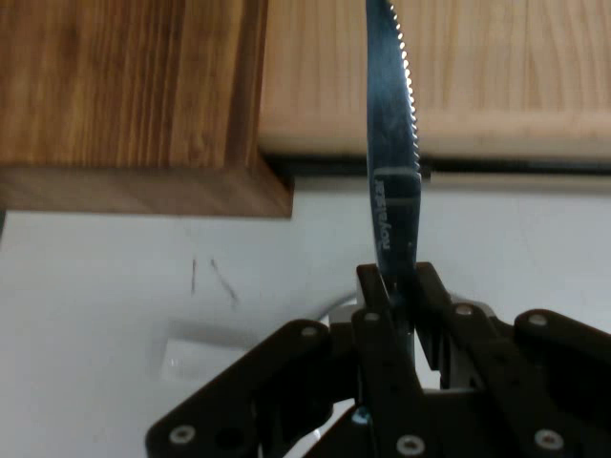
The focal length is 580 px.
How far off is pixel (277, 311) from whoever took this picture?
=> approximately 452 mm
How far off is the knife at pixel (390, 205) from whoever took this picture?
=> approximately 179 mm
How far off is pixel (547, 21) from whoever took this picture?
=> approximately 438 mm
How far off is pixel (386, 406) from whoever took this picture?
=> approximately 103 mm
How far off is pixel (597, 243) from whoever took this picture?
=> approximately 436 mm
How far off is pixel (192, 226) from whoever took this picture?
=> approximately 481 mm
